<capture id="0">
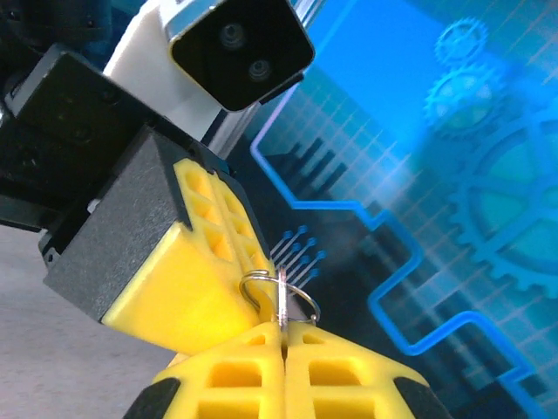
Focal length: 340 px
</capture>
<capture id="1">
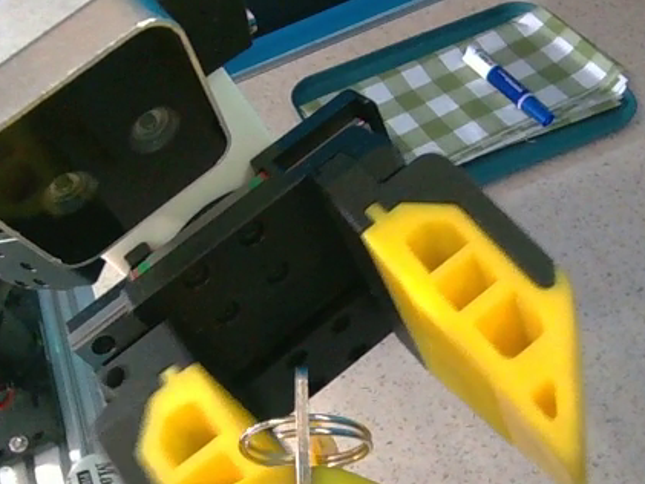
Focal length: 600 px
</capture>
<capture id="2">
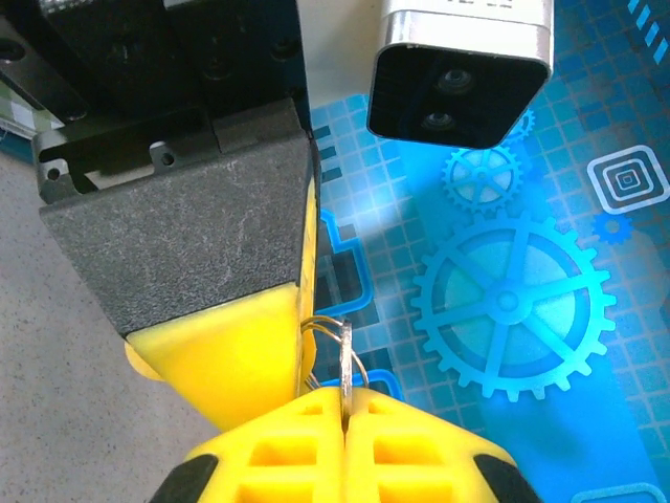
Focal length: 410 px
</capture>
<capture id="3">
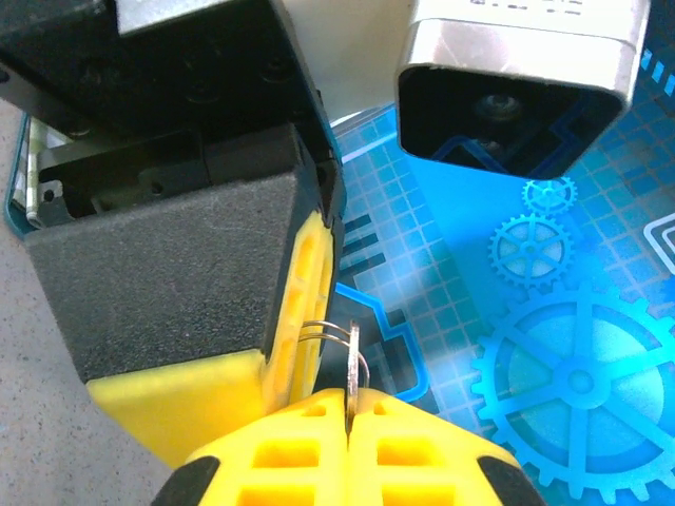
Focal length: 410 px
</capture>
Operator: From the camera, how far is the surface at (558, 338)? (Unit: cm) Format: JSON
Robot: {"value_cm": 59.9}
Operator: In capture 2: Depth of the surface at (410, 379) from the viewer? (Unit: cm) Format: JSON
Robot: {"value_cm": 64.2}
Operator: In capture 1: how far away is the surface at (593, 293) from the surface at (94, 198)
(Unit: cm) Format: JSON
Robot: {"value_cm": 48.6}
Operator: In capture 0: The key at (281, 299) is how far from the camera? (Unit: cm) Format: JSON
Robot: {"value_cm": 8.4}
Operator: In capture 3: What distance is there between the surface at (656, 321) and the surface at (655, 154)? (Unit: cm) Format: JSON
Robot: {"value_cm": 26.6}
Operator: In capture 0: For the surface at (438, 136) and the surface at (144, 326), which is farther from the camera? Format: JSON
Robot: {"value": "surface at (438, 136)"}
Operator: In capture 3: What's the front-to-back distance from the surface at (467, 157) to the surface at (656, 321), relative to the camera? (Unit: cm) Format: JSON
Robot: {"value_cm": 45.7}
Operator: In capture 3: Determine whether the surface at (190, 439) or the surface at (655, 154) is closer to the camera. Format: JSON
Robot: {"value": "surface at (190, 439)"}
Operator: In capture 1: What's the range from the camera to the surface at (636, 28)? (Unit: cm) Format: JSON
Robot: {"value_cm": 68.7}
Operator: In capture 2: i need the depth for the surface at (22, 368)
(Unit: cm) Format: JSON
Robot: {"value_cm": 39.1}
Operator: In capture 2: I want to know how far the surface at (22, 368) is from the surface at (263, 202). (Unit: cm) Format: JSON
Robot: {"value_cm": 43.7}
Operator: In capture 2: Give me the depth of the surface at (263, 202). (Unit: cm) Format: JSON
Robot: {"value_cm": 8.5}
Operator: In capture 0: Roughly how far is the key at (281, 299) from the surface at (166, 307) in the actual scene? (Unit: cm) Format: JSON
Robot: {"value_cm": 3.0}
